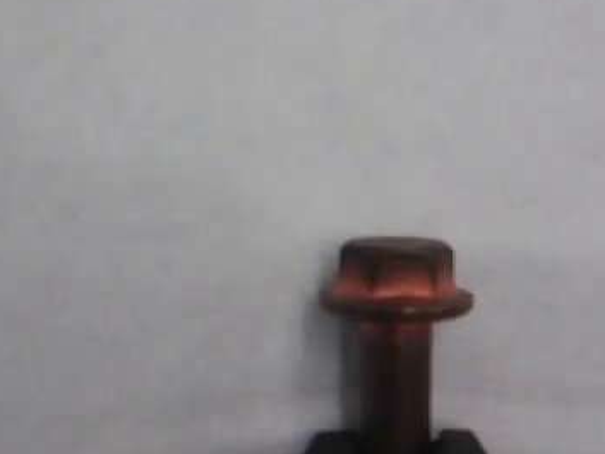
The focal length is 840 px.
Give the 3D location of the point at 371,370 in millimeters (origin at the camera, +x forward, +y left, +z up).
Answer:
(106, -9, -18)

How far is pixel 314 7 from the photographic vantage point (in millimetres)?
116

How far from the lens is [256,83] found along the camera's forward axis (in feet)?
0.382

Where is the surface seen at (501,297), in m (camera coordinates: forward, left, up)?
(0.119, -0.029, -0.010)

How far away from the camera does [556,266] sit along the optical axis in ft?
0.389

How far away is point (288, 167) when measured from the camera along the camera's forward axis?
0.117m

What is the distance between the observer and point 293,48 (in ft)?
0.381

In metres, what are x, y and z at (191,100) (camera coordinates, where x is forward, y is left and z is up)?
(0.116, 0.015, 0.017)

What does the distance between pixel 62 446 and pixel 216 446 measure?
21mm

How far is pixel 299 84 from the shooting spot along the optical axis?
4.58 inches

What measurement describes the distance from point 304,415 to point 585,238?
0.048 meters

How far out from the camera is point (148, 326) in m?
0.118

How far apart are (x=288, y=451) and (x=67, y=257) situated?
0.041 metres

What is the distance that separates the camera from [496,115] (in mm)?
117

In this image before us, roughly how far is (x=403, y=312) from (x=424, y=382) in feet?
0.036

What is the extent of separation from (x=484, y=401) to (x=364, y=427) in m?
0.022

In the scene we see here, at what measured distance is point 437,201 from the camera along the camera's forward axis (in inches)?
4.63
